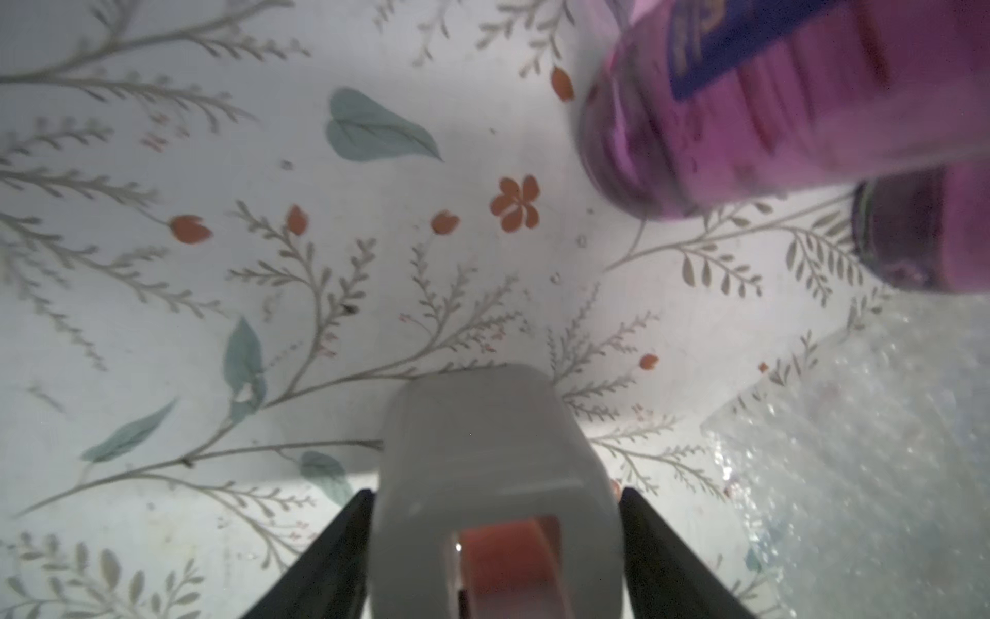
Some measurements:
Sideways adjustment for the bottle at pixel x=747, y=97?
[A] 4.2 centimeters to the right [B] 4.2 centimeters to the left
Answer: A
